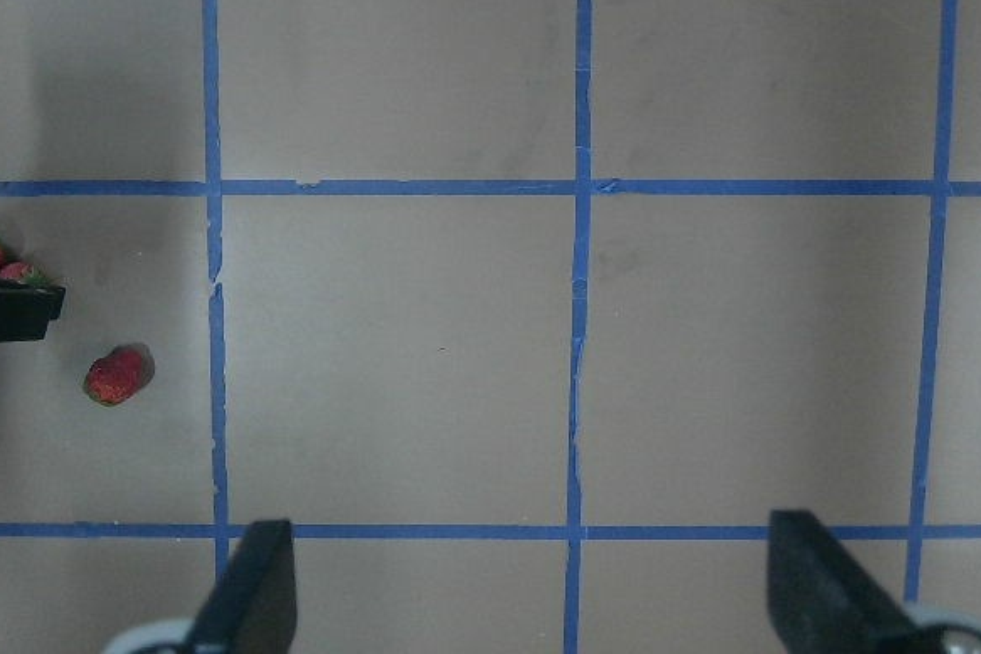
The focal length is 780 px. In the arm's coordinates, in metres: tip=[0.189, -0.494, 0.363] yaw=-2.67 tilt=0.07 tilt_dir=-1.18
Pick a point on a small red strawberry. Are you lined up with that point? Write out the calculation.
Small red strawberry: pixel (118, 375)
Going straight down, the gripper lands at: (488, 320)
Offset right in the image ~ -0.240 m
Offset up in the image ~ -0.027 m
Image right, in the arm's axes = (cos(yaw), sin(yaw)) = (cos(-2.67), sin(-2.67)) = (-0.891, -0.454)
Image up, in the arm's axes = (-sin(yaw), cos(yaw)) = (0.454, -0.891)
Move = offset right * image right + offset up * image up = -0.240 * (-0.891, -0.454) + (-0.027) * (0.454, -0.891) = (0.202, 0.133) m
Target = tip + move = (0.189, -0.494) + (0.202, 0.133) = (0.391, -0.361) m
Length of the move = sqrt(0.202**2 + 0.133**2) = 0.242 m
Lined up (within 0.02 m)? 0.242 >= 0.02, so no
